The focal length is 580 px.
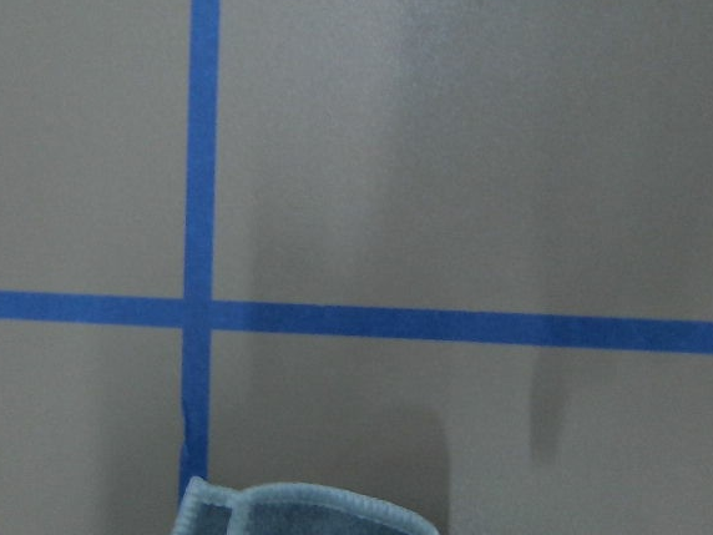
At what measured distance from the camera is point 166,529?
0.203 m

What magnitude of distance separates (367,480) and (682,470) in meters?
0.099

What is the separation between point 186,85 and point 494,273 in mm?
120

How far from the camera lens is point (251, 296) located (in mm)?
194

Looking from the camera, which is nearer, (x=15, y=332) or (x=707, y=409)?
(x=707, y=409)

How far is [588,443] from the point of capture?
0.181 metres

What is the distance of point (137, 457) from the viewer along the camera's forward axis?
0.203m

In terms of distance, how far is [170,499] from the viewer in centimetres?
20.2

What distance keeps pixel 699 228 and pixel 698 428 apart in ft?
0.203

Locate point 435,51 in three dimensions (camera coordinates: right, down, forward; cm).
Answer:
(2.5, -6.8, 18.1)

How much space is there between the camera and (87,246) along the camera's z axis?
201 mm

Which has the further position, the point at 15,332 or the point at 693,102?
the point at 15,332

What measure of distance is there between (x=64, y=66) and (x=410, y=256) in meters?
0.136

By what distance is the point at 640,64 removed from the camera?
173 millimetres

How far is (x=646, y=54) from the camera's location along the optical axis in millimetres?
173

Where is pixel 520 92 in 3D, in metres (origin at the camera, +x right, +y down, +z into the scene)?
(0.051, -0.055, 0.178)

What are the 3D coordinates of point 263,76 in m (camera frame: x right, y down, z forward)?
(-0.031, -0.063, 0.189)

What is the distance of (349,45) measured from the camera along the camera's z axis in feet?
0.606

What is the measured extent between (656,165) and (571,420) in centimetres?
8.4

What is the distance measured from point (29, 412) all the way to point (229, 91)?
0.439 feet

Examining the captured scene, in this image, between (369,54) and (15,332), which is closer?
(369,54)
